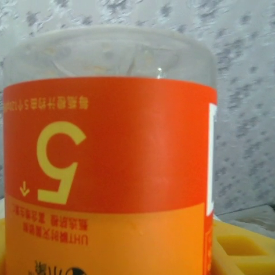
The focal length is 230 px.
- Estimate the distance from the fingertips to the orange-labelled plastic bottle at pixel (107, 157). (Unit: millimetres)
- 56 millimetres
